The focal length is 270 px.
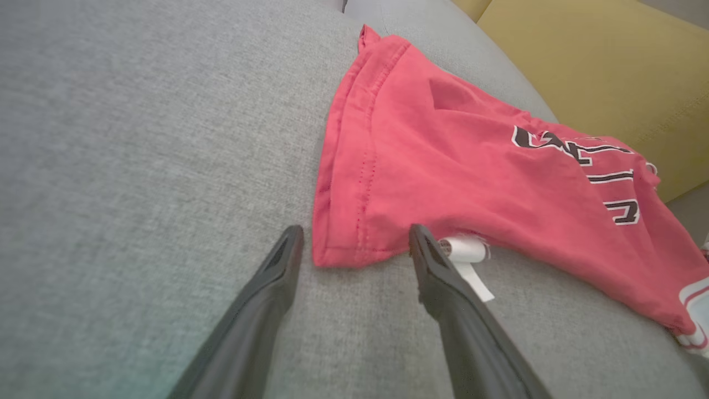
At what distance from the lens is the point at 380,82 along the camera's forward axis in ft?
0.572

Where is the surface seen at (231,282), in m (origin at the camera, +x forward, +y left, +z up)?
(0.083, 0.038, -0.022)

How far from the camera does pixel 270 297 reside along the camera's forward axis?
75 mm

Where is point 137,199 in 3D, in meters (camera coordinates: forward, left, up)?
(0.083, 0.067, 0.004)

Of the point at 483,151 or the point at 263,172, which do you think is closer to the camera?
the point at 263,172

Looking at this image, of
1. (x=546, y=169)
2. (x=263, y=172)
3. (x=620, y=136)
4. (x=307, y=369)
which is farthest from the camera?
(x=620, y=136)

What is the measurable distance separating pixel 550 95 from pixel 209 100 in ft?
3.232

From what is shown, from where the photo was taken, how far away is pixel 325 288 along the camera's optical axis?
0.315 feet

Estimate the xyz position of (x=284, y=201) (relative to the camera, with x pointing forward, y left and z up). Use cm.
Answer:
(10.5, 2.7, 0.4)

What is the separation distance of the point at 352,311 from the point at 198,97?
107 mm

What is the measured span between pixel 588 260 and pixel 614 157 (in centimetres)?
12.1

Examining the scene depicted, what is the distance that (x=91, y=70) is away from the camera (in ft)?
0.321

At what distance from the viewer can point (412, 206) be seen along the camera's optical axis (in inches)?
4.66

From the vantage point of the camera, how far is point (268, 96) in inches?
5.24

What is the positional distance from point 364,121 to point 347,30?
0.490ft

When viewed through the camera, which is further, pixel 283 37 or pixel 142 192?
pixel 283 37

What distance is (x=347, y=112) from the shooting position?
0.142m

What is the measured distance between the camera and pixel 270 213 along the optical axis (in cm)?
10.1

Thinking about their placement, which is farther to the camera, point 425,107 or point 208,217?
point 425,107

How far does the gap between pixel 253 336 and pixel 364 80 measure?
15.5cm

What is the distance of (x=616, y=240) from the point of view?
0.623 ft

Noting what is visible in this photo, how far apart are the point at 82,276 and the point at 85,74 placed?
7.9 centimetres

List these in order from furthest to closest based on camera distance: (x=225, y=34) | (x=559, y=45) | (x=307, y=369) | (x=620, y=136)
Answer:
(x=559, y=45)
(x=620, y=136)
(x=225, y=34)
(x=307, y=369)
